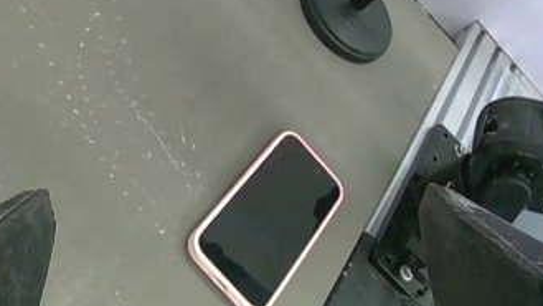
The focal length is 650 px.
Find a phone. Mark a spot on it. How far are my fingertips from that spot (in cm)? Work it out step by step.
Where the fingertips would meet: at (233, 205), depth ≈ 14.9 cm
Phone: at (256, 237), depth ≈ 47.8 cm
Ahead = object depth − fingertip depth = 47.8 − 14.9 = 32.9 cm
Right of the fingertips ≈ 1.9 cm
Down from the fingertips ≈ 6.6 cm
Straight-line distance = √(ahead² + right² + down²) = √(32.9² + 1.9² + 6.6²) = 33.6 cm
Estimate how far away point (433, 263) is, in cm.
14.0
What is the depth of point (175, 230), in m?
0.454
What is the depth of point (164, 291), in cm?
43.0
